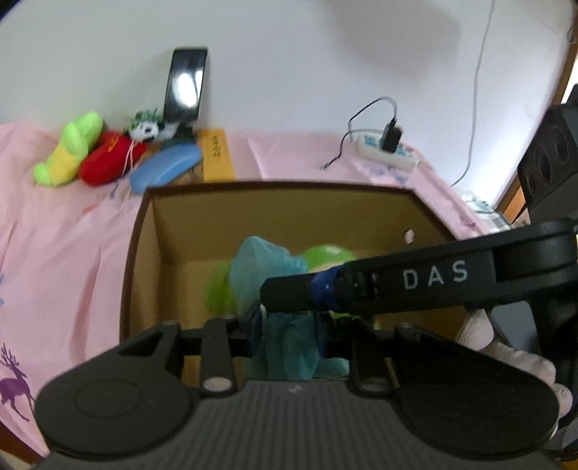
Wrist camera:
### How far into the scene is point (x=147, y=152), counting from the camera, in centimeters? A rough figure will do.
44

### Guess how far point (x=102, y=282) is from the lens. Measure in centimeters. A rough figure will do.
25

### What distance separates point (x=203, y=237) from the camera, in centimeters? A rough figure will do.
28

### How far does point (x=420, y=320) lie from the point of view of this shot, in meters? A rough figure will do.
0.31

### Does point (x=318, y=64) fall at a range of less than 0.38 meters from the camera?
No

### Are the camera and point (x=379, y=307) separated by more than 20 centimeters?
No

